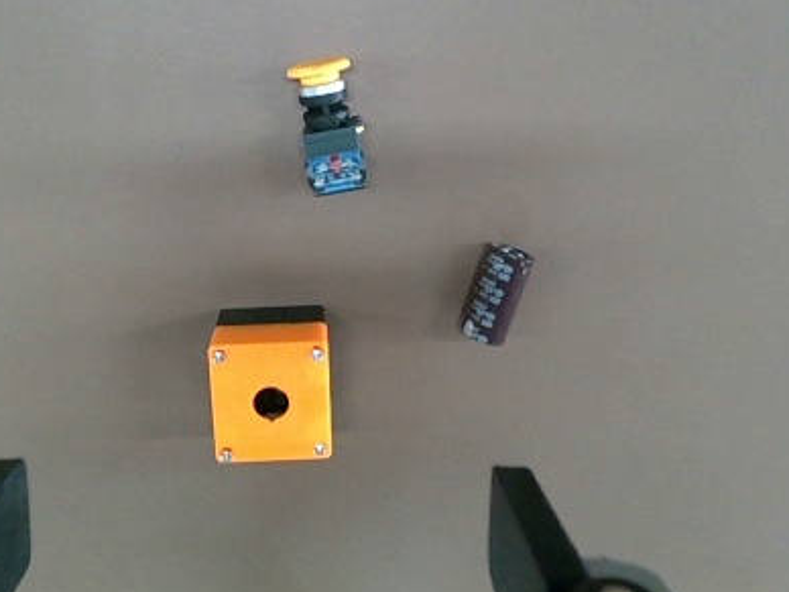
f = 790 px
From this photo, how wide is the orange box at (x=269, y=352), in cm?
7.2

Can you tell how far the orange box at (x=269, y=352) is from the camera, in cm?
47.1

